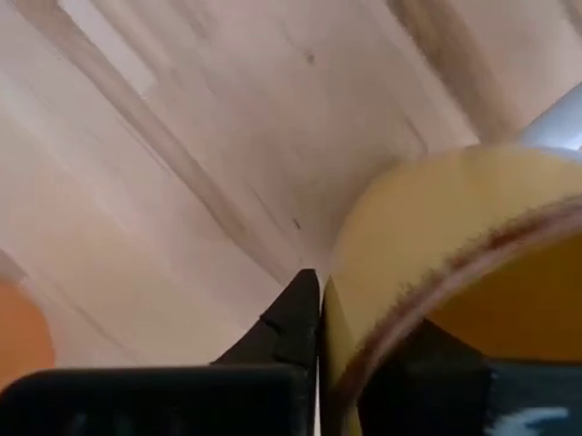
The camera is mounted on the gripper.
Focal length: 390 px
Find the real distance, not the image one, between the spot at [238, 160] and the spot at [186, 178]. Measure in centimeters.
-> 2.2 cm
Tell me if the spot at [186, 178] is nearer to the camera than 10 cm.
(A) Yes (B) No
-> (B)
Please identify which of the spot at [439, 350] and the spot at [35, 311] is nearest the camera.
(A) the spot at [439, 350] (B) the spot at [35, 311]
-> (A)
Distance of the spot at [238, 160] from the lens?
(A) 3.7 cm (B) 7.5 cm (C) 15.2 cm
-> (C)
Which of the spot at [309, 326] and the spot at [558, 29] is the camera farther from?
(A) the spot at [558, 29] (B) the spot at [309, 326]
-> (A)
